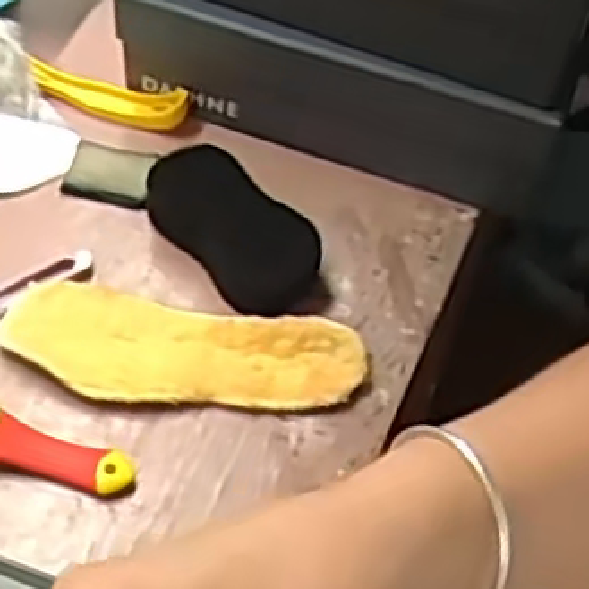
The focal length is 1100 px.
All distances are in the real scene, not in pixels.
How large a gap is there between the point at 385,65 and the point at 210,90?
0.133 meters

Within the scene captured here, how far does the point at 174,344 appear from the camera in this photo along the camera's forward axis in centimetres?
64.5

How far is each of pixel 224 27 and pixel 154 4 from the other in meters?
0.051

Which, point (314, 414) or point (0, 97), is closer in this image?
point (314, 414)

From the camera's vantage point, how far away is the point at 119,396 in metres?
0.620

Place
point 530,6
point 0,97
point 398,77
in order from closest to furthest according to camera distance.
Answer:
point 530,6
point 398,77
point 0,97

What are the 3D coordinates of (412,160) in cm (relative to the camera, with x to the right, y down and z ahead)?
(7.7, -8.8, 71.2)

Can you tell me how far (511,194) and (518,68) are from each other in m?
0.096

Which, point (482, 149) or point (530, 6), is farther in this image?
point (482, 149)

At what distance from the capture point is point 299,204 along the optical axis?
70.7 centimetres

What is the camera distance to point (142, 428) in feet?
2.032

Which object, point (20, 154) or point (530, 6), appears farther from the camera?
point (20, 154)

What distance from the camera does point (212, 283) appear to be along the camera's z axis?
67.4 centimetres

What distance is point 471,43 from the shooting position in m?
0.633

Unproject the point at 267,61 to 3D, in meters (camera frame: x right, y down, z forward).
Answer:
(-0.017, -0.149, 0.693)

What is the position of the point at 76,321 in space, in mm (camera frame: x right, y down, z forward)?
(-128, 16, 640)

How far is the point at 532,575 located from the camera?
0.343 m

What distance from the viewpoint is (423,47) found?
64.9cm

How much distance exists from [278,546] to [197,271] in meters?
0.414

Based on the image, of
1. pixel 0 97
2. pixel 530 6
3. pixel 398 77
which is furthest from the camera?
pixel 0 97

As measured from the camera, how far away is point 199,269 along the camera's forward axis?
0.679m

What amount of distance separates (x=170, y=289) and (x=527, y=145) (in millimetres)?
234

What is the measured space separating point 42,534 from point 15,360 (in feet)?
0.349
